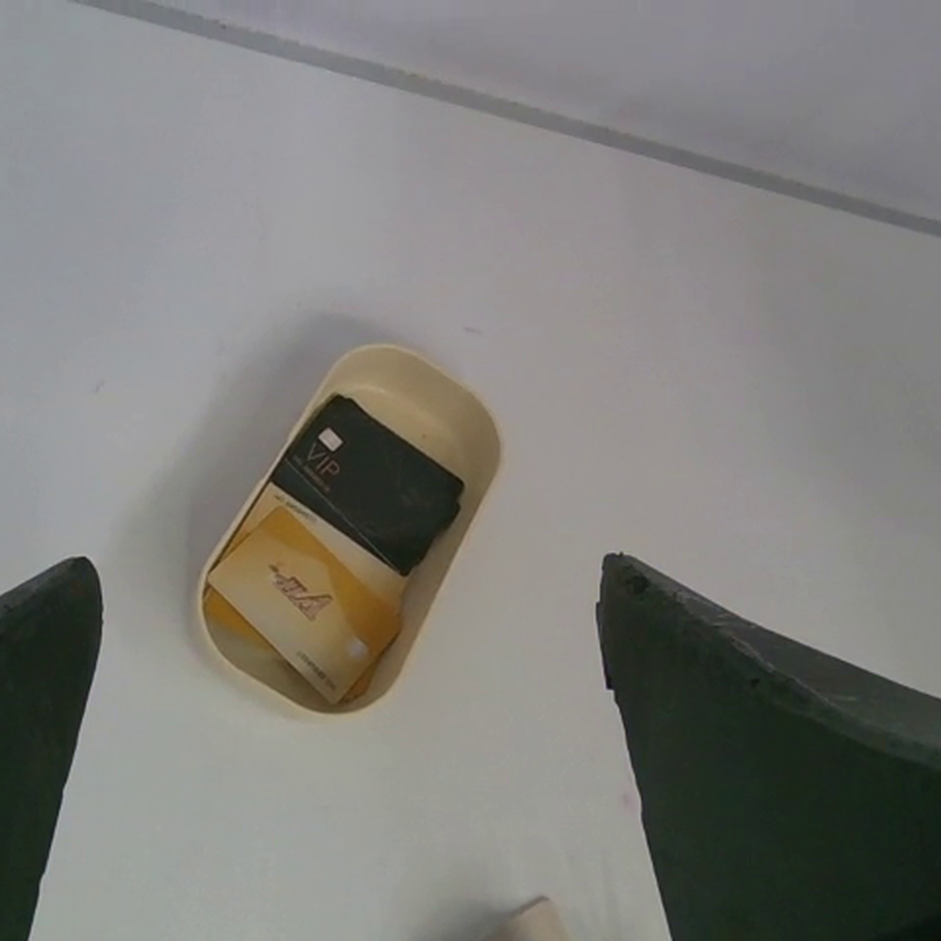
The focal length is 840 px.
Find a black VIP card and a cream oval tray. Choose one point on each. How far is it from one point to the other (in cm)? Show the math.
Black VIP card: at (355, 471), depth ≈ 44.3 cm
Cream oval tray: at (385, 377), depth ≈ 46.0 cm
Offset in the image plane ≈ 5.4 cm
Depth offset = 46.0 - 44.3 = 1.7 cm
Straight-line distance = √(offset in the image plane² + depth offset²) = √(5.4² + 1.7²) = 5.7 cm
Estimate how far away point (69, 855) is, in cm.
35.3
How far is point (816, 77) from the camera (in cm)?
57.5
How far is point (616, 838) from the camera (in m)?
0.428
